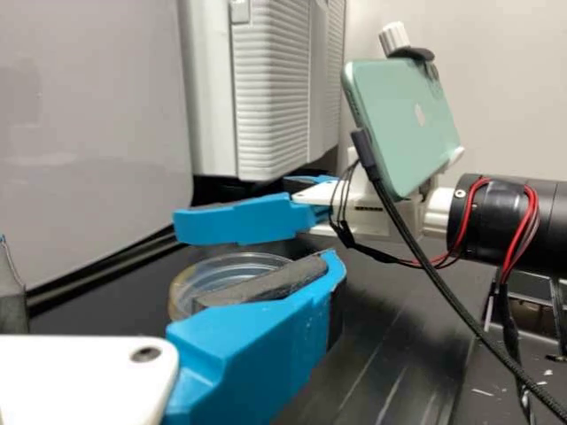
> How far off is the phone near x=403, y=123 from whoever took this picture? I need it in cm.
Roughly 22.5 cm from the viewpoint.
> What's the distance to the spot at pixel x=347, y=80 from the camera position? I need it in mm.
I'd estimate 193 mm.
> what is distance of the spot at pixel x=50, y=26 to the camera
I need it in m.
The depth is 0.279 m.
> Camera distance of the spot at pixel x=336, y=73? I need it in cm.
Depth: 64.6 cm.
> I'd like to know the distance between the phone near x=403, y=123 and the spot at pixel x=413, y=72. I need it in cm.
Straight line: 5.0 cm.
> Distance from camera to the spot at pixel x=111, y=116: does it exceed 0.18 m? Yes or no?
Yes
